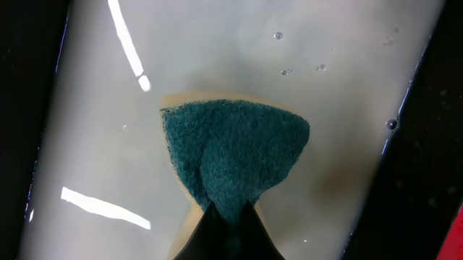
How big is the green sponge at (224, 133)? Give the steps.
True span ≈ 5.0 cm
Opposite edges: (194, 102), (273, 185)
Apparent span = √((273 − 194)² + (185 − 102)²) = 115 px
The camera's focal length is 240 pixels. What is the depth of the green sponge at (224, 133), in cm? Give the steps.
Distance = focal length × true span / apparent span = 240 × 5.0 / 115 = 10.4 cm
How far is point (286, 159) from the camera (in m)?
0.105
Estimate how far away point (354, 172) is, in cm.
12.7
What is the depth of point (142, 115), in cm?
11.8
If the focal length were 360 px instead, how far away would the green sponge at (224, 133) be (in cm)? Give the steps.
Distance = focal length × true span / apparent span = 360 × 5.0 / 115 = 15.7 cm
